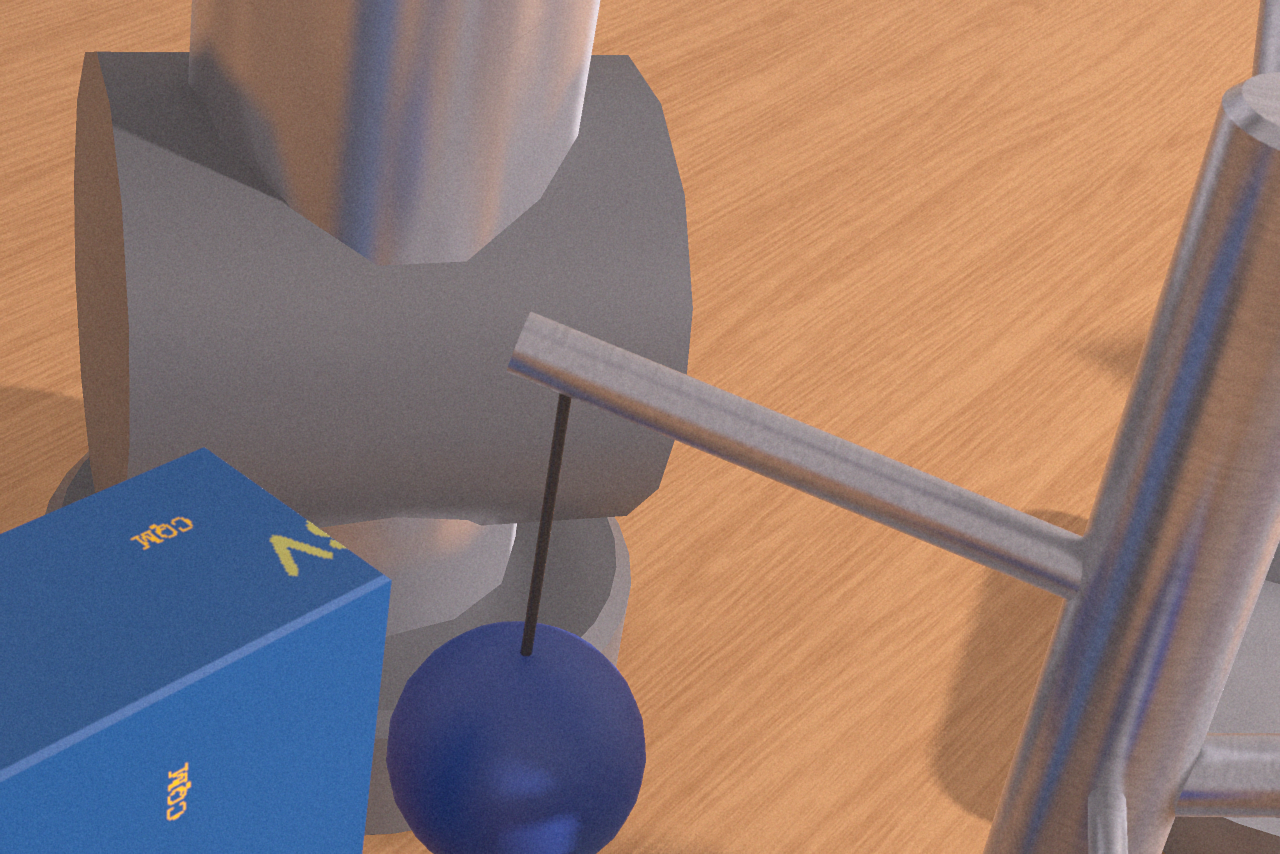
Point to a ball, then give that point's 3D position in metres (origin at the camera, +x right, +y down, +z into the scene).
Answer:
(516, 745), at (-0.019, 0.050, 0.345)

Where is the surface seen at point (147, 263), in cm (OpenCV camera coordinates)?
(-9.0, -3.0, 40.6)

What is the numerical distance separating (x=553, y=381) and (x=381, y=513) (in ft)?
0.454

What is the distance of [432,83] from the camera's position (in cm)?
40.0

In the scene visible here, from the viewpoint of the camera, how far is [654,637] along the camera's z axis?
1.783 feet

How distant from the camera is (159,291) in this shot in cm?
40.6

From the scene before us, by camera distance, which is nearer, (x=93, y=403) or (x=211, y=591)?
(x=211, y=591)

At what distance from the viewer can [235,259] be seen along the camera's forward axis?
411mm

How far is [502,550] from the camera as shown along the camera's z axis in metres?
0.489

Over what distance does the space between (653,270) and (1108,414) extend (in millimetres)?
267

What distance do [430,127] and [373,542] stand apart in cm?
9.7

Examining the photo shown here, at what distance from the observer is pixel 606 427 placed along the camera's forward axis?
44.5 centimetres

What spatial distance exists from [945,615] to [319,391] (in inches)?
8.29

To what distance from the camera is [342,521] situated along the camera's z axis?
0.453 m

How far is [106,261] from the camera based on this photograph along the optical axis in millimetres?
435

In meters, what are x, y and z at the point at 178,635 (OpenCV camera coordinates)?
(-0.057, 0.026, 0.275)

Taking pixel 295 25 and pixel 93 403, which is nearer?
pixel 295 25

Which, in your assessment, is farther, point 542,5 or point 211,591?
point 542,5
